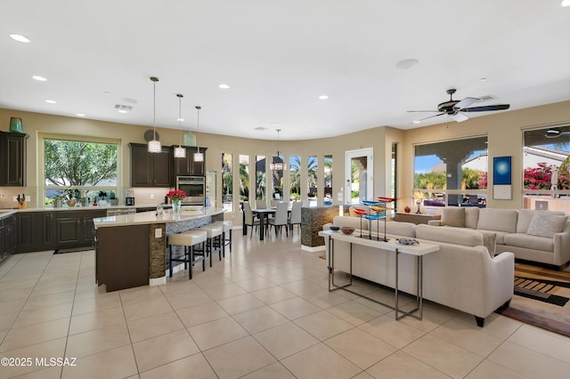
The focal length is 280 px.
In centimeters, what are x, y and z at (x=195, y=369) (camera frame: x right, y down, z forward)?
(-68, 137, 209)

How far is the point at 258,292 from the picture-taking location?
363 cm

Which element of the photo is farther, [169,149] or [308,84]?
[169,149]

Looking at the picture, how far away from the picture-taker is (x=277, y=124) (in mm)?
7273

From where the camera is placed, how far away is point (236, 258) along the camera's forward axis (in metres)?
5.36

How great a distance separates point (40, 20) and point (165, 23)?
1.24m

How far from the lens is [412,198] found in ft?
26.2

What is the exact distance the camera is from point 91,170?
6895mm

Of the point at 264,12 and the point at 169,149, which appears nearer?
the point at 264,12

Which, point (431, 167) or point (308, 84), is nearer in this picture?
point (308, 84)

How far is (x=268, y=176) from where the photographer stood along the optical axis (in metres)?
9.69

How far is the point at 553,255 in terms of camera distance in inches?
177

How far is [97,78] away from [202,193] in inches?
155

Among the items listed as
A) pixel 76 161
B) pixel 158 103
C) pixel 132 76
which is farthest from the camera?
pixel 76 161

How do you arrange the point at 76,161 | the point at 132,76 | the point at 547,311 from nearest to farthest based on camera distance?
the point at 547,311 → the point at 132,76 → the point at 76,161

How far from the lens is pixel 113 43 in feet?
10.5

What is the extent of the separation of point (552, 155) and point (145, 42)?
7586 millimetres

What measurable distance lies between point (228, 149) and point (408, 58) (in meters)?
6.23

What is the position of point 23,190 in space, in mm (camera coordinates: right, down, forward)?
(-5711, 29, 6035)

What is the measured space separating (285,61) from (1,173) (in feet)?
20.5

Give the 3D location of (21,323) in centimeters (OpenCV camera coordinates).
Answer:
(-266, 136, 279)

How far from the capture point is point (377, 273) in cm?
358

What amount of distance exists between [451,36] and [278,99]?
293 cm
